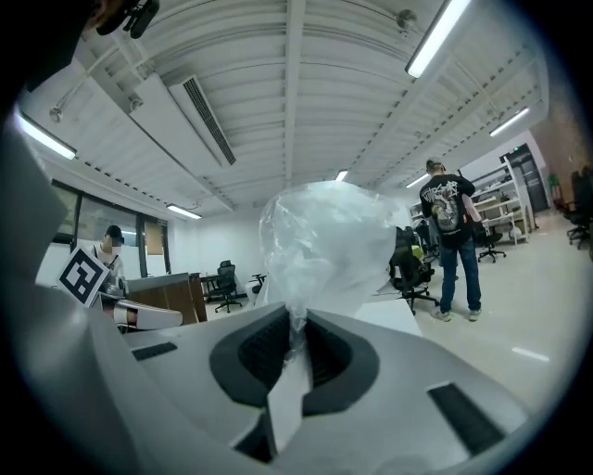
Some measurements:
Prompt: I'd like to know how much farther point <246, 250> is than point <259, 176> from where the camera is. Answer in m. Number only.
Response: 1.09

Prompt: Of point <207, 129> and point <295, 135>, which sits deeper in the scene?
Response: point <295, 135>

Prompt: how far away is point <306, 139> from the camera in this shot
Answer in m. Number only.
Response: 2.01

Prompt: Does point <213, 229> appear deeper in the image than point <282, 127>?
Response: Yes

